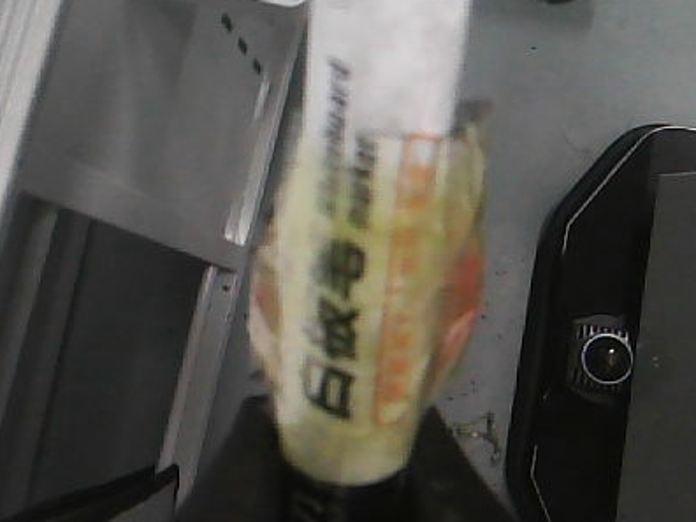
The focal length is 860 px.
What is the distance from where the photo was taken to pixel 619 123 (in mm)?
1054

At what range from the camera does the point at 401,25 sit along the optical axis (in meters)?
0.078

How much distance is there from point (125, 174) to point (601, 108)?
30.22 inches

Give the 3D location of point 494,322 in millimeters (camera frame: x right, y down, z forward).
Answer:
(175, 73, 1038)

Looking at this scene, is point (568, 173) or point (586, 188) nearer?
point (586, 188)

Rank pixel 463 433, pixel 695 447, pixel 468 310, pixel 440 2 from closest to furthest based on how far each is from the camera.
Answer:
pixel 440 2 → pixel 468 310 → pixel 695 447 → pixel 463 433

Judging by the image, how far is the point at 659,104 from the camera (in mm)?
1053

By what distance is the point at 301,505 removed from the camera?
98 mm

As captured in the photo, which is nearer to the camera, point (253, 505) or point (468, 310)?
point (253, 505)

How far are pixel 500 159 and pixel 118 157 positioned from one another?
0.711 meters

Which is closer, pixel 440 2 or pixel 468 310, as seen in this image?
pixel 440 2

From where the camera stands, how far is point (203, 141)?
1.770 feet

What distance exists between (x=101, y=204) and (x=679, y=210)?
0.573m

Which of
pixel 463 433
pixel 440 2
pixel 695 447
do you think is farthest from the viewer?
pixel 463 433

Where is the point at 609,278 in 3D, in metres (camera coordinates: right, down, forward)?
(0.269, 0.018, 0.899)

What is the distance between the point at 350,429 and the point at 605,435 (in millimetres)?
823

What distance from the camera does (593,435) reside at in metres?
0.871

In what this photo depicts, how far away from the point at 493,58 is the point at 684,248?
0.408m

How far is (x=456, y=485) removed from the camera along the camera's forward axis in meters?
0.091

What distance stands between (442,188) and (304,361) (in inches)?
0.93

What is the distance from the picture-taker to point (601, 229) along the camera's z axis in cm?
91.7

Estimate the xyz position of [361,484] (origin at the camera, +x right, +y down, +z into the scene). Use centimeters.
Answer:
(0.1, 2.4, 9.6)

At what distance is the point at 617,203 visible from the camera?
0.915 meters
